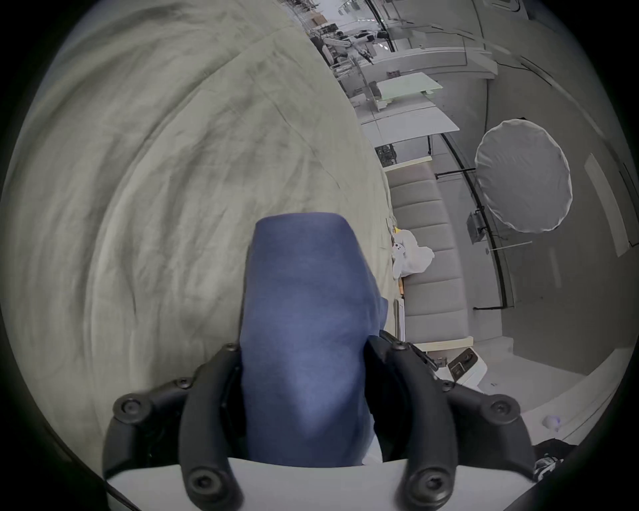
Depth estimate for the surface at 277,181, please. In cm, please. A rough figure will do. 15 cm or so.
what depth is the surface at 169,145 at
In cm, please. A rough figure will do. I'd estimate 7 cm.
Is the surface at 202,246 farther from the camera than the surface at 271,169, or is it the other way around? The surface at 271,169 is more distant.
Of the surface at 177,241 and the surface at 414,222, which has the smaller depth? Closer: the surface at 177,241
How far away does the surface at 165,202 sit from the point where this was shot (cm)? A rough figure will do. Its depth is about 7 cm.
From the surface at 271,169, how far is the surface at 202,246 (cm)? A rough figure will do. 9 cm
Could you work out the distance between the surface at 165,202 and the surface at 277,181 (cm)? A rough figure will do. Around 10 cm, point to point.
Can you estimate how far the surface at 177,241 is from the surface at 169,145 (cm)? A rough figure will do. ~5 cm
